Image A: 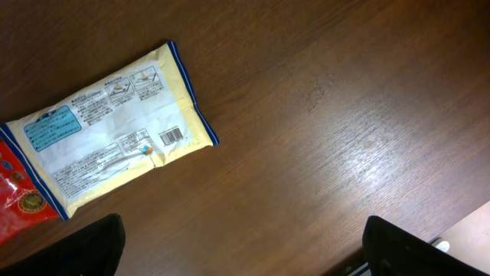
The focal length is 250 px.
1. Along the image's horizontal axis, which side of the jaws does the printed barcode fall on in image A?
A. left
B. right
A.
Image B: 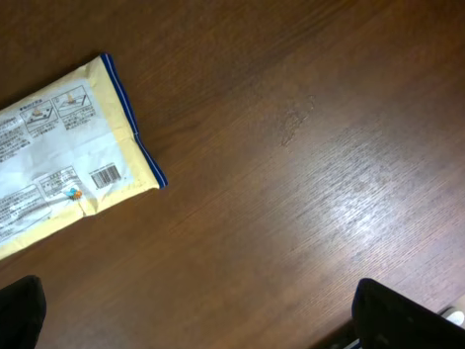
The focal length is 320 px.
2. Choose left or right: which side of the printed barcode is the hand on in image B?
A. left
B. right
B.
